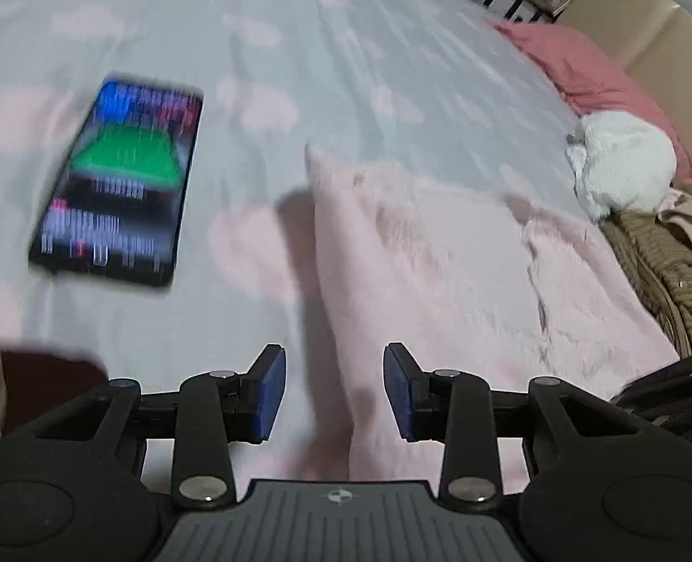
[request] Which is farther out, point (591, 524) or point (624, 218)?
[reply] point (624, 218)
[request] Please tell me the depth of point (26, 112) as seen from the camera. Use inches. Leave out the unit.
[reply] 9
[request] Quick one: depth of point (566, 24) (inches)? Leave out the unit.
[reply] 56
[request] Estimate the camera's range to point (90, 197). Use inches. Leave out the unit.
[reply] 8
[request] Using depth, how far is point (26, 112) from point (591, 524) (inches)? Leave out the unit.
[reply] 13
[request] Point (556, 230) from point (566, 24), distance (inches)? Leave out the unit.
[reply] 60
